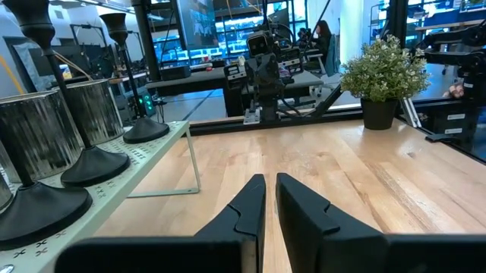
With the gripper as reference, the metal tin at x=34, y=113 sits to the left.
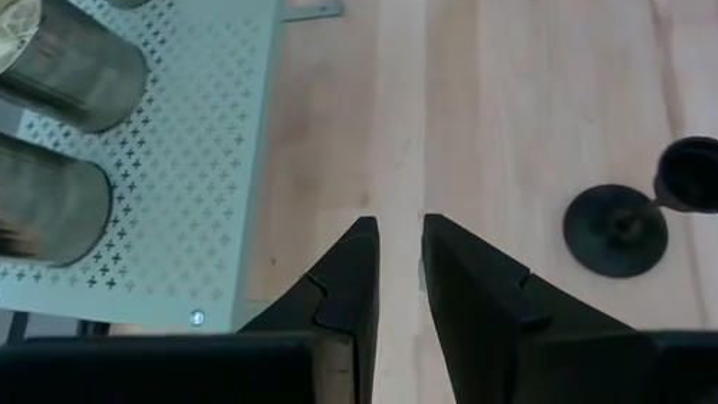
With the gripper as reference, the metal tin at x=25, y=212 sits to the left.
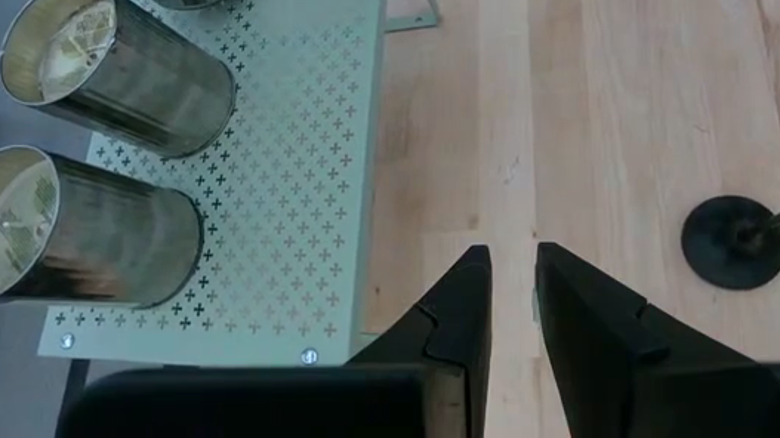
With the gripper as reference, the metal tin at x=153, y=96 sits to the left.
